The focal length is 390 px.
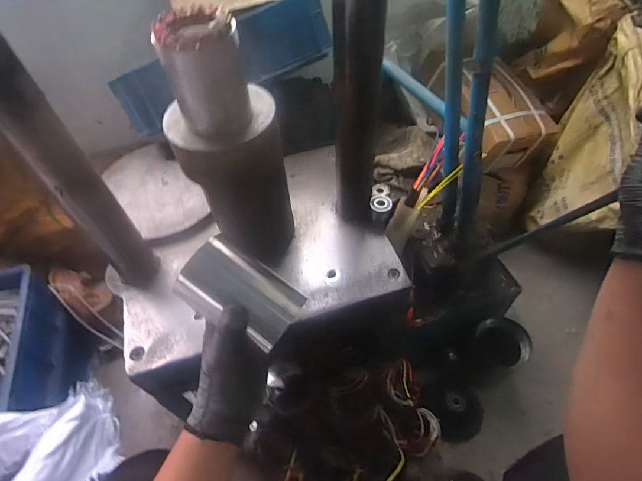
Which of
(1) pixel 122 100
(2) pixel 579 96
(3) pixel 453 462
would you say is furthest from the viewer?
(2) pixel 579 96

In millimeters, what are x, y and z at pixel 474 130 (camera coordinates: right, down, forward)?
(232, -165, 582)

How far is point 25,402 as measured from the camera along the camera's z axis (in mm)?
786

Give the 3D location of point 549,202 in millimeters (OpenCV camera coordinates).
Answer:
(634, -106, 1072)

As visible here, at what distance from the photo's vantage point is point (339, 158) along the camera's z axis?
0.621 metres

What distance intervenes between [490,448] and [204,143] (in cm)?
87.6

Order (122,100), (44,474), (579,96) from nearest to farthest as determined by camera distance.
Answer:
(44,474), (122,100), (579,96)

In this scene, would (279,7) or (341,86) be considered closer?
(341,86)

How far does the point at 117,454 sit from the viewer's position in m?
0.715

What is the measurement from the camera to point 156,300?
647mm

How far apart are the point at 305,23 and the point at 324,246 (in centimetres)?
43.8

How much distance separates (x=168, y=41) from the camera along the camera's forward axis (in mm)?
405

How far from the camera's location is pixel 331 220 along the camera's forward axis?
73.0cm

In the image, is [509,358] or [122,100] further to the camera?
[509,358]

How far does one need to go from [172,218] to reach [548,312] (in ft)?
3.492

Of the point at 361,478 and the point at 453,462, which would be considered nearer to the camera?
the point at 361,478

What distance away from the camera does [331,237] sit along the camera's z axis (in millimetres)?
708

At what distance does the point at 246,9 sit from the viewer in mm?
730

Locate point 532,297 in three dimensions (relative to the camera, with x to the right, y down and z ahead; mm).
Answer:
(643, 173, 1171)

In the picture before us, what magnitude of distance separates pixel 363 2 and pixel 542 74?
92.6 cm

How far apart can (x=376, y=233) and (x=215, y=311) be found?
14.52 inches

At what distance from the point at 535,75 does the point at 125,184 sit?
1160 mm

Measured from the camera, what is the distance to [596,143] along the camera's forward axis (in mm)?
954
